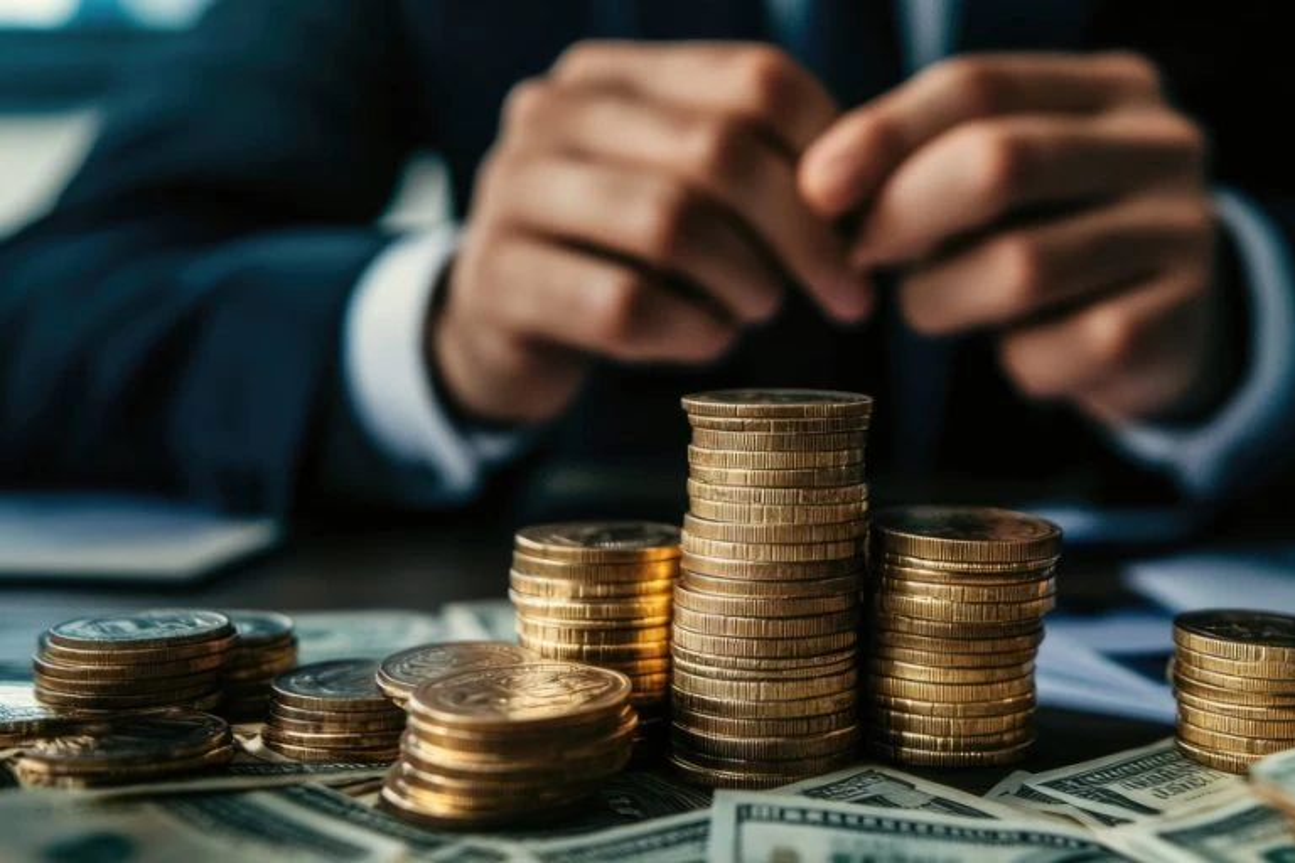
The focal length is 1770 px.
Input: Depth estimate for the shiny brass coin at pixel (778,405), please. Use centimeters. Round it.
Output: 24 cm.
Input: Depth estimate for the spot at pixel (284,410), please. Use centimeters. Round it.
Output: 40 cm.
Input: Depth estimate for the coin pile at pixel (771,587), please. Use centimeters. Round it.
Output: 23 cm.
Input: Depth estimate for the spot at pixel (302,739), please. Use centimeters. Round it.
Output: 24 cm.
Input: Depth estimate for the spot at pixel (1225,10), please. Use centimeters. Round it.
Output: 51 cm.
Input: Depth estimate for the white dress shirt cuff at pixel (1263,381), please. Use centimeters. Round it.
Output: 41 cm.
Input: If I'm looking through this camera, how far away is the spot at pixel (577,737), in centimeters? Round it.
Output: 22 cm.
